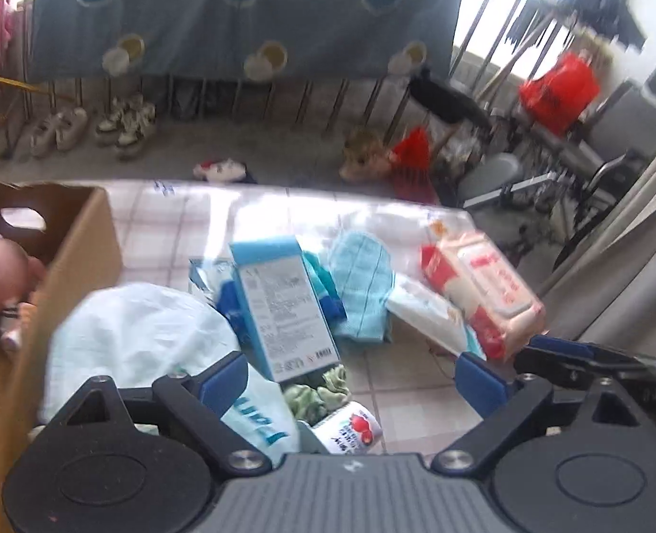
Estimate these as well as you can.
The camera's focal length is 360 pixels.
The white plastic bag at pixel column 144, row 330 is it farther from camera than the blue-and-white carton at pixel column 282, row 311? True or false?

False.

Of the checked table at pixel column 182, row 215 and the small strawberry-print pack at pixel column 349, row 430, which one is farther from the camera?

The checked table, it's more distant.

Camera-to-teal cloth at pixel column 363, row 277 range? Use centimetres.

The depth is 40.7 cm.

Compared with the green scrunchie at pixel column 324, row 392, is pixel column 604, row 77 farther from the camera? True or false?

True.

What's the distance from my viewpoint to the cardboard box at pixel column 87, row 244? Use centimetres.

Roughly 27.6 cm.

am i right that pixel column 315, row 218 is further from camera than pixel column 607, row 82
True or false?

False.

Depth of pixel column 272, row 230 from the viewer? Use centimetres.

Somewhere near 46.2 cm.

